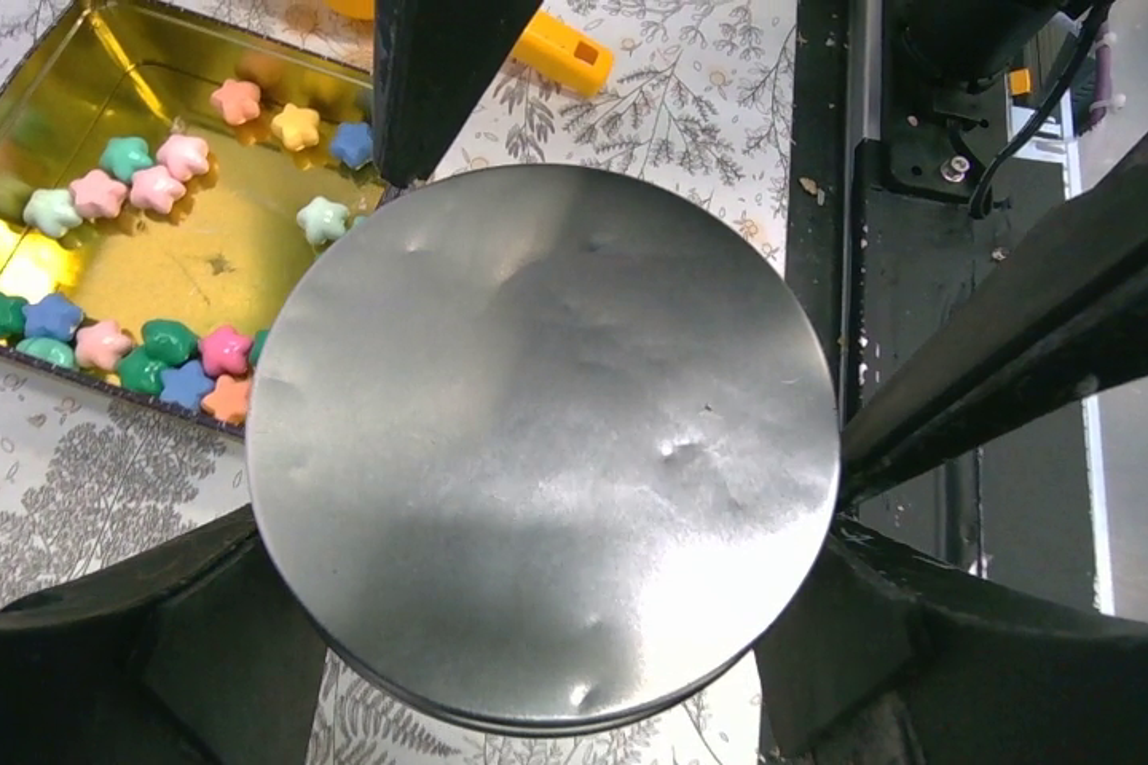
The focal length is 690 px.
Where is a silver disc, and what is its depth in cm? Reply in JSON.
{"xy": [514, 353], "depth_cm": 9.6}
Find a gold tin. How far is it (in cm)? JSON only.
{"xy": [195, 257], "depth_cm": 33.0}
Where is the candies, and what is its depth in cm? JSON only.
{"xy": [158, 190], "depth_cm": 32.4}
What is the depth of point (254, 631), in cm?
9.6
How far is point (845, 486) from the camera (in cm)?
10.1
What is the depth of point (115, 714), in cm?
6.6
